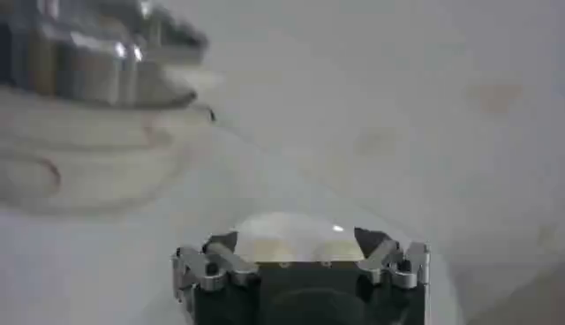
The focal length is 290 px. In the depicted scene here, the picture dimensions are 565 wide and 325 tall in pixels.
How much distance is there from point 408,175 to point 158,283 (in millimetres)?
494

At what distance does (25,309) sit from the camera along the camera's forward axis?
24.4 centimetres

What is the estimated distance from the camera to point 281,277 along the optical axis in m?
0.124

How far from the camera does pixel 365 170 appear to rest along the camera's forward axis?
24.40 inches

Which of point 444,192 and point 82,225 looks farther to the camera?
point 444,192

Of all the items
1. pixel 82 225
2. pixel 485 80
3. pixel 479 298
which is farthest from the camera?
pixel 479 298

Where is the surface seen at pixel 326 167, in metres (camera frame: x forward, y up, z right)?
(0.649, -0.001, 0.093)

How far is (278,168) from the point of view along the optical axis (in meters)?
0.656

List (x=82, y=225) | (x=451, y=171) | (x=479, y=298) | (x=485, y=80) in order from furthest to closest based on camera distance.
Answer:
(x=479, y=298)
(x=451, y=171)
(x=485, y=80)
(x=82, y=225)

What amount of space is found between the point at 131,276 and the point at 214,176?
242mm

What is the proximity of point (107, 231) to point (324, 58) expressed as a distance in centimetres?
48.0

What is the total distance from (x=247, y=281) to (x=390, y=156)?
53.0cm

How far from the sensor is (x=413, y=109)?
1.801 ft

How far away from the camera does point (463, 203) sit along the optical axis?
0.570m

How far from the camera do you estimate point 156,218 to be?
1.267 feet

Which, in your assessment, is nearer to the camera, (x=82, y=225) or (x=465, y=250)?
(x=82, y=225)

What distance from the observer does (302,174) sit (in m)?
0.676

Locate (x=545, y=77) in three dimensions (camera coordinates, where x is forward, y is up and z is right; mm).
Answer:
(465, 146, 426)

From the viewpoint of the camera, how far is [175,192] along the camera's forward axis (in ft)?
1.450

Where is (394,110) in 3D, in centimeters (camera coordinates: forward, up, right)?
(56.2, 10.9, 21.5)

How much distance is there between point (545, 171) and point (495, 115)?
13.4 cm

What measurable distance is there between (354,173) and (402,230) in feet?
0.537
